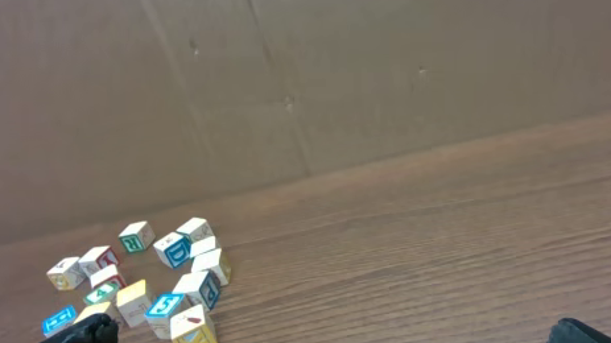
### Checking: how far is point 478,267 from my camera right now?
360 millimeters

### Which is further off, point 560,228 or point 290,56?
point 290,56

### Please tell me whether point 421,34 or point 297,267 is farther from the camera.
point 421,34

